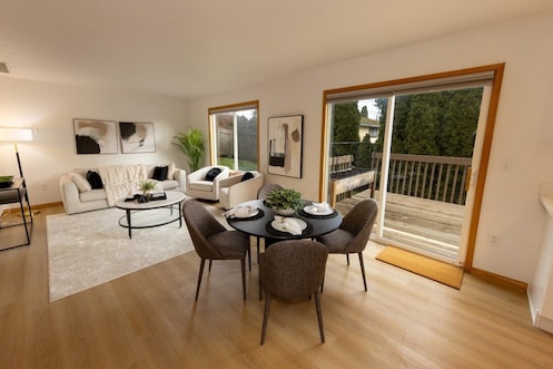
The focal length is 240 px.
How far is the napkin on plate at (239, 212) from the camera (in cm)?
214.6
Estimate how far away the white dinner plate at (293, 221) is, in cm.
189.8
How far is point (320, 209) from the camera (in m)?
2.25
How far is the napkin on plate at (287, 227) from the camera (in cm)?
184.0
